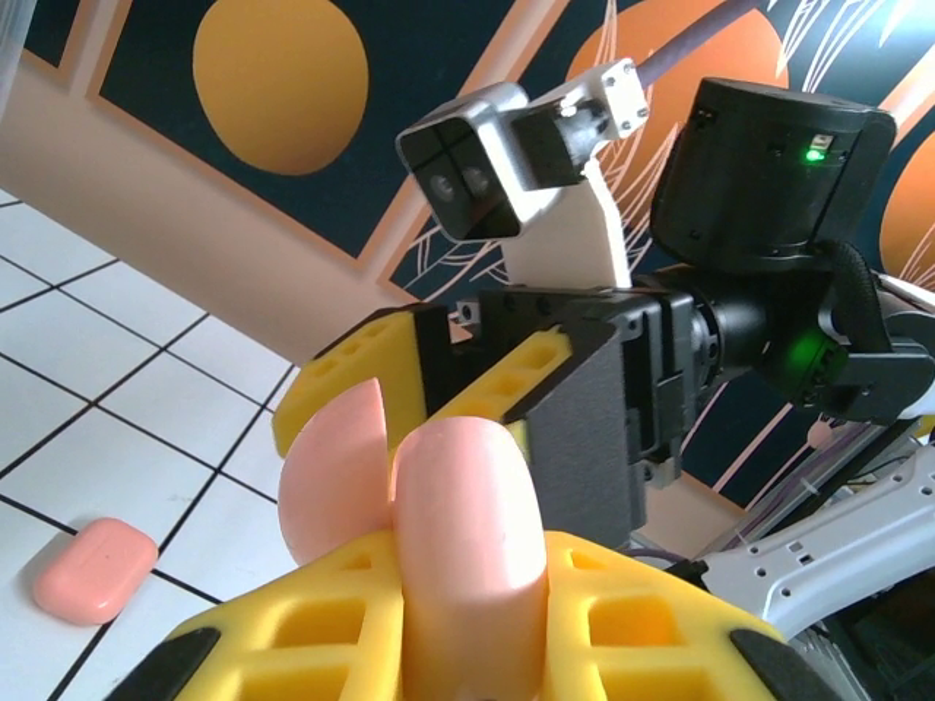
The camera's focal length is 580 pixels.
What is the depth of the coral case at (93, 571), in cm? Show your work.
Physical size ≈ 4.4 cm
Edge pixels: (64, 548), (128, 599)
Size in the image = √((128 - 64)² + (599 - 548)²) = 82 px
Depth = focal length × physical size / size in the image = 580 × 4.4 / 82 = 31.1 cm
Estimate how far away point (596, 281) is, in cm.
18.9
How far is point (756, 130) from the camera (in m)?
0.192
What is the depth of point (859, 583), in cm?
37.3
